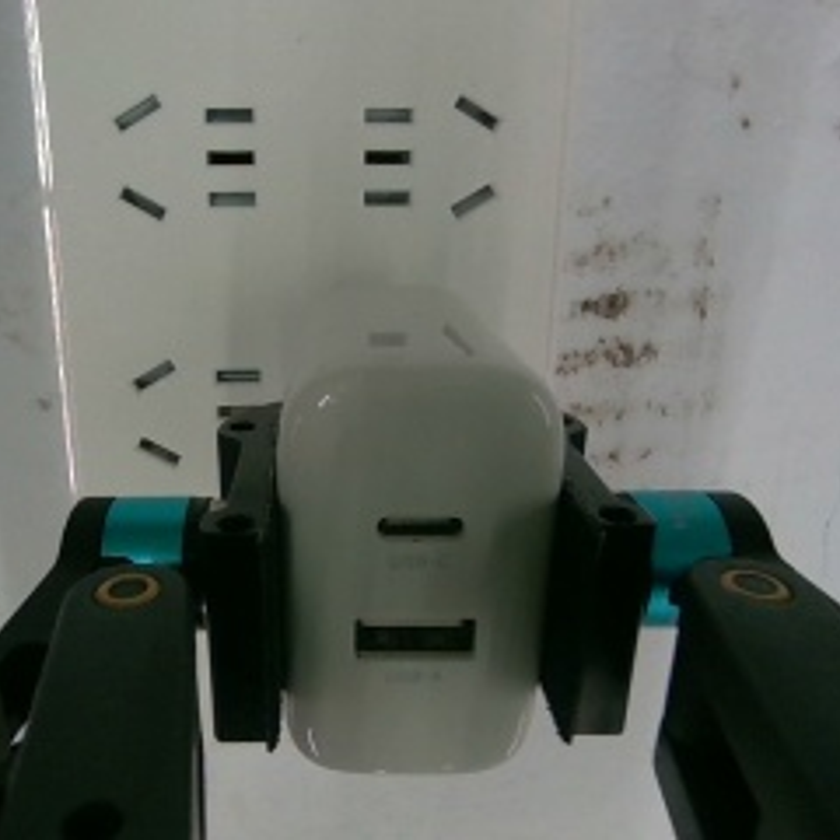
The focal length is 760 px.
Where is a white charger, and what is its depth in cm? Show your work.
Location: (414, 589)
Edges: (288, 563), (547, 563)
Apparent size = 547 - 288 = 259 px
Real size ~ 2.9 cm
Distance = focal length * real size / apparent size = 760 * 2.9 / 259 = 8.5 cm
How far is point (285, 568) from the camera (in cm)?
8.7
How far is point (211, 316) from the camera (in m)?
0.128
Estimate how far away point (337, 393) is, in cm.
7.9
